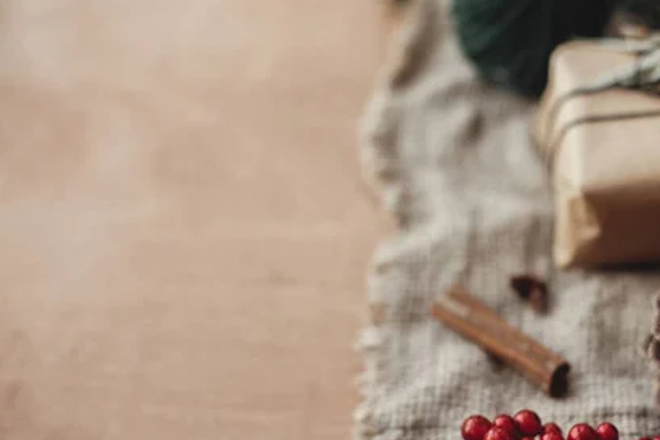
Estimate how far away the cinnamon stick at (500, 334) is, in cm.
60.0
